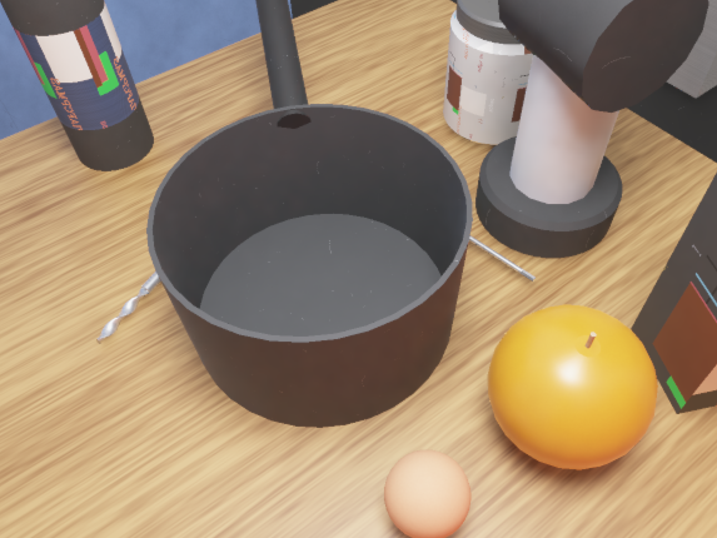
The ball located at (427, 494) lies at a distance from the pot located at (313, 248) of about 7.8 in.
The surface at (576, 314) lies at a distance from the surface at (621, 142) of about 9.6 in.
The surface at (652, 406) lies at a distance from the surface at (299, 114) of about 10.0 in.
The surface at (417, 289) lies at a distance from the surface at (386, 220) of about 2.4 in.
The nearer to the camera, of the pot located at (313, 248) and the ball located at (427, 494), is the ball.
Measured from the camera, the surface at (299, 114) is 15.4 in away.
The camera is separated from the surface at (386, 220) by 17.7 in.
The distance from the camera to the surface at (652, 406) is 11.9 in.
